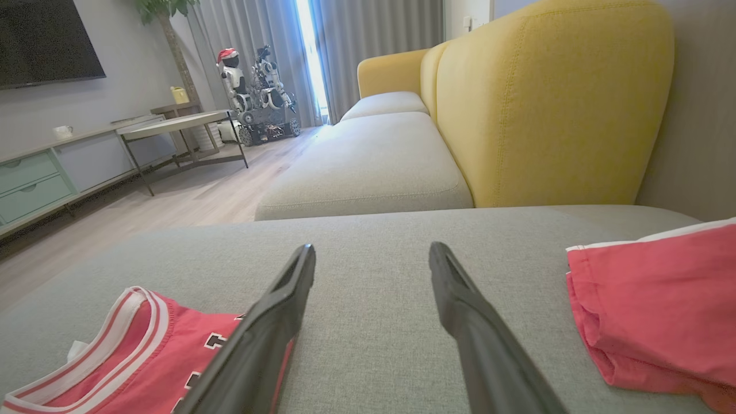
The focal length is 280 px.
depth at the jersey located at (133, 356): 9 inches
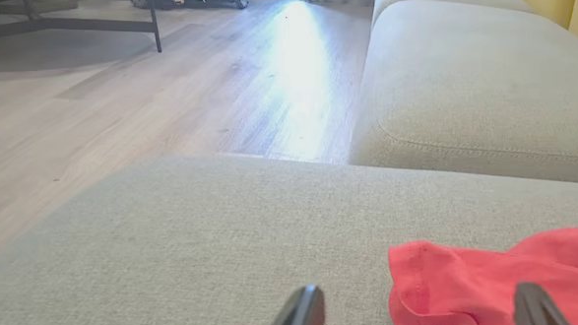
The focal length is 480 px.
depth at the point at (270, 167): 19 inches
